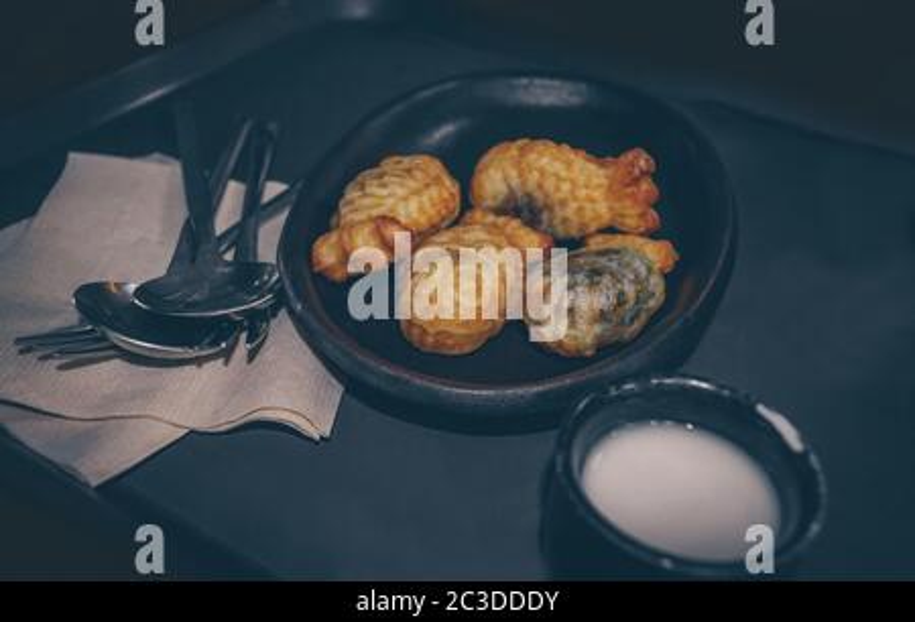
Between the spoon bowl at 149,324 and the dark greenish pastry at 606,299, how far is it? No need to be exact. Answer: About 20 centimeters.
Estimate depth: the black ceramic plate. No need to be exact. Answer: About 61 centimeters.
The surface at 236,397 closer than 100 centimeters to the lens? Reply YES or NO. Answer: YES.
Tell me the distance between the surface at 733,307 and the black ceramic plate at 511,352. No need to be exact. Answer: About 11 centimeters.
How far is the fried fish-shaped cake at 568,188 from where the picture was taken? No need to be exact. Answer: About 67 centimeters.
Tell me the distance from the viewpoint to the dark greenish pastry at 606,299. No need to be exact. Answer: About 60 centimeters.
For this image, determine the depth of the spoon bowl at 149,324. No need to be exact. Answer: About 62 centimeters.
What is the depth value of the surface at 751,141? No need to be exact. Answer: About 74 centimeters.
